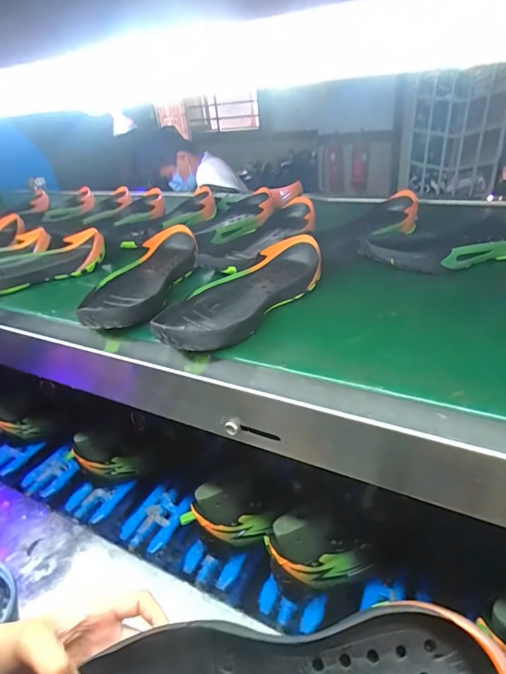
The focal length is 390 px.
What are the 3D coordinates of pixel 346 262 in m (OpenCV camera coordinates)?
(0.143, -0.115, 0.603)

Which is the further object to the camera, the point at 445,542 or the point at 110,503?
the point at 110,503

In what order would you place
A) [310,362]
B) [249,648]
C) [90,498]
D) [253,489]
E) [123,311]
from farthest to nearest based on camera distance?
[90,498] > [253,489] > [123,311] > [310,362] > [249,648]

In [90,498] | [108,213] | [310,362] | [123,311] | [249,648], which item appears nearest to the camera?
[249,648]

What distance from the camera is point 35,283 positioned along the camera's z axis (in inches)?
26.58

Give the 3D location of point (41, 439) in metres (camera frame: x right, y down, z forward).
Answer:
(-0.517, 0.251, 0.967)

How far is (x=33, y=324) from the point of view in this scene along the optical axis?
0.545 meters

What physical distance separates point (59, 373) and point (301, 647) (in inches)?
17.06

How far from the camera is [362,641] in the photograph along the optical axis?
25.9cm

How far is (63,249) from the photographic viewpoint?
72.9 centimetres

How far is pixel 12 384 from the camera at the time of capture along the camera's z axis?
116.1 centimetres

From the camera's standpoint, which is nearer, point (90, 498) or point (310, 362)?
point (310, 362)

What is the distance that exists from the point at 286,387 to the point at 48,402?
2.677 ft

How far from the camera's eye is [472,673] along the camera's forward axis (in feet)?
0.788

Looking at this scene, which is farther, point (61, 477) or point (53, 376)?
point (61, 477)

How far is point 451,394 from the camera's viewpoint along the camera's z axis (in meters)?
0.351

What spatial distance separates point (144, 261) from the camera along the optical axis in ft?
2.109

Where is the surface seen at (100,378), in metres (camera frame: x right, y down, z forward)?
(-0.191, 0.052, 0.494)

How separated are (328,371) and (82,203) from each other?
93.1 cm

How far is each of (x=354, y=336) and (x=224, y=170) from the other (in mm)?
1583

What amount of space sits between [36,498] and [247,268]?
65.2 centimetres

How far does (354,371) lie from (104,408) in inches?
31.64

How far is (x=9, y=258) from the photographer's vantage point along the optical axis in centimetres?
71.9
